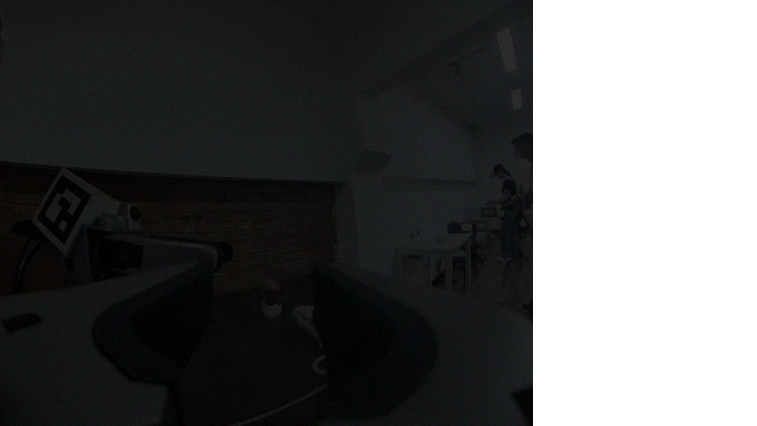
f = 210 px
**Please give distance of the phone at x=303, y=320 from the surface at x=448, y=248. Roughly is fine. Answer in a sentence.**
The segment joining the phone at x=303, y=320 and the surface at x=448, y=248 has a length of 1.7 m.

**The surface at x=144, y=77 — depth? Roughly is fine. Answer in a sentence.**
As far as I can tell, the surface at x=144, y=77 is 0.9 m from the camera.

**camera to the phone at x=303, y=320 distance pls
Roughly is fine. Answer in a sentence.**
Relative to the camera, the phone at x=303, y=320 sits at a depth of 0.8 m.

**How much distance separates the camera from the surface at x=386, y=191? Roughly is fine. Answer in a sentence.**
Looking through the camera, the surface at x=386, y=191 is about 2.0 m away.

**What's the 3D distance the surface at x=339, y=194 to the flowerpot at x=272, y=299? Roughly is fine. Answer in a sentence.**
The surface at x=339, y=194 and the flowerpot at x=272, y=299 sit about 1.0 m from each other.

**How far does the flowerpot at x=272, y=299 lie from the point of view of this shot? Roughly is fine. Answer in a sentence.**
In camera coordinates, the flowerpot at x=272, y=299 has a depth of 0.9 m.

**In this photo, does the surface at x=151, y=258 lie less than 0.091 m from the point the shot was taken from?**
no

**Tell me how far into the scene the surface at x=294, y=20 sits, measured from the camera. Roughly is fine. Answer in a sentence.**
From where the picture was taken, the surface at x=294, y=20 is about 1.4 m away.

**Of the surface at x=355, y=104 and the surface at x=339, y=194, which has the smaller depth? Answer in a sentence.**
In this photo, of the surface at x=355, y=104 and the surface at x=339, y=194, the one closer to the camera is the surface at x=355, y=104.

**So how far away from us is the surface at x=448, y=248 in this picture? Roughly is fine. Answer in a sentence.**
The image puts the surface at x=448, y=248 at a depth of 1.6 m.

